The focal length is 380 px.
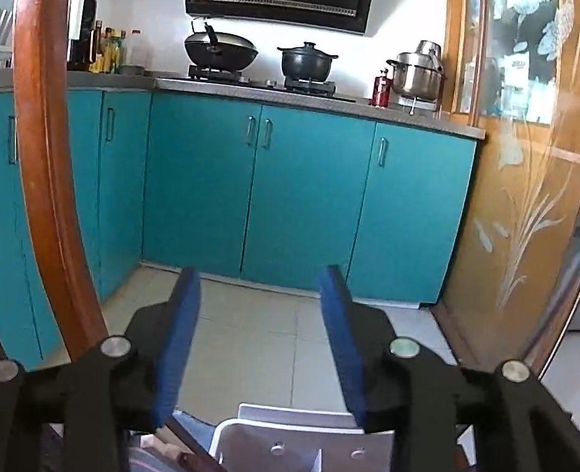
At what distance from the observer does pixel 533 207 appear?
985 millimetres

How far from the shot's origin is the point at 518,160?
1.092 meters

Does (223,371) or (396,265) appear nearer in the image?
(223,371)

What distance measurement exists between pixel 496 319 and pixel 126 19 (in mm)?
2158

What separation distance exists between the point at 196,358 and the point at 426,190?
40.48 inches

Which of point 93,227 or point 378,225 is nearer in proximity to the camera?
point 93,227

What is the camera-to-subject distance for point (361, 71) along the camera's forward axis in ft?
5.671

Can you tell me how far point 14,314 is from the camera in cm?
70.6

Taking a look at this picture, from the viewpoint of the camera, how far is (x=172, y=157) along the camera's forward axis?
1390 millimetres

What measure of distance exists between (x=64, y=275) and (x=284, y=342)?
1.111 meters

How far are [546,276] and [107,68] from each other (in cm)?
195.2

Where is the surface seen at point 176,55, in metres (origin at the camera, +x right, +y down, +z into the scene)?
(-0.570, -0.901, 1.710)

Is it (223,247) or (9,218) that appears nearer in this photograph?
(9,218)

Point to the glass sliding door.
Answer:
(541, 91)

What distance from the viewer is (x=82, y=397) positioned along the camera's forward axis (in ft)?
0.206

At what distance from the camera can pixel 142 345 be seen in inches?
3.26

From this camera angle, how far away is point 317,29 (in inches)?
65.43

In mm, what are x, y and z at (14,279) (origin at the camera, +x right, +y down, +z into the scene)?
(-613, 121, 697)
